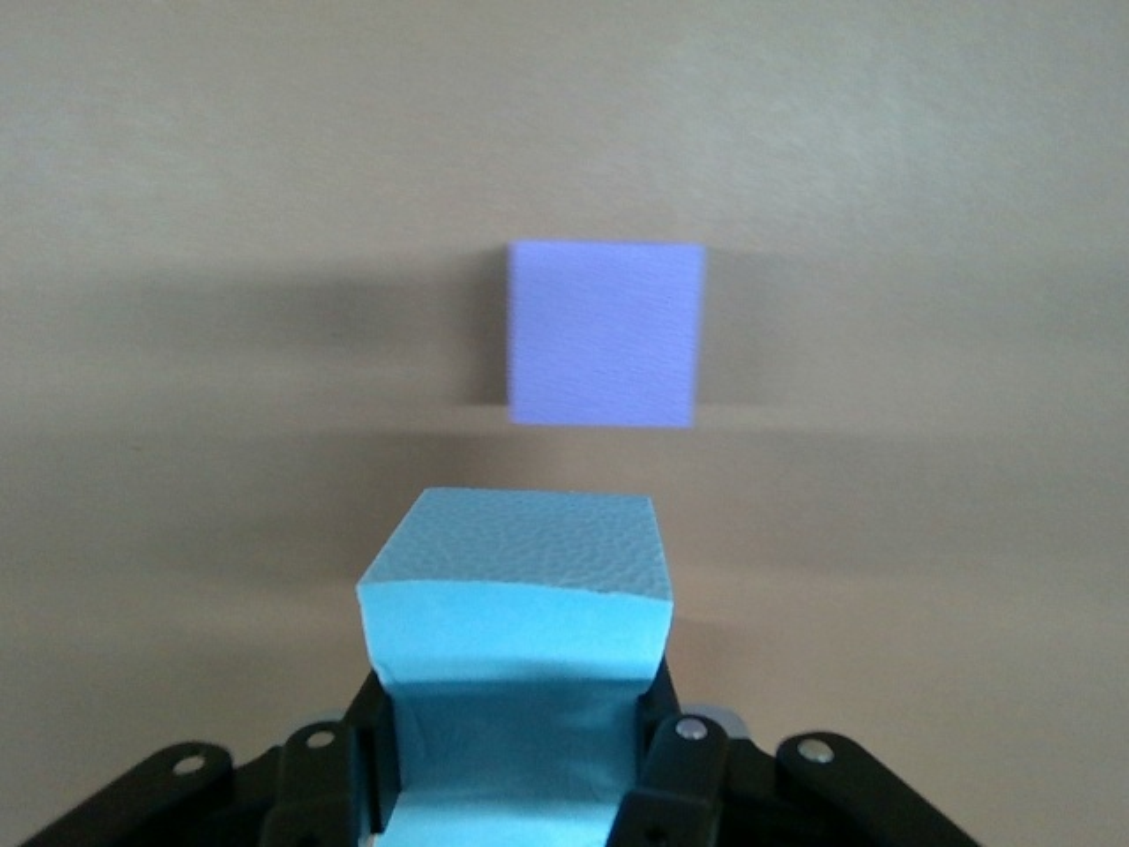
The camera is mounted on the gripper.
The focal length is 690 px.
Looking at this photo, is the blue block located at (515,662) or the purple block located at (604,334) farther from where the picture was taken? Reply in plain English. The purple block is deeper.
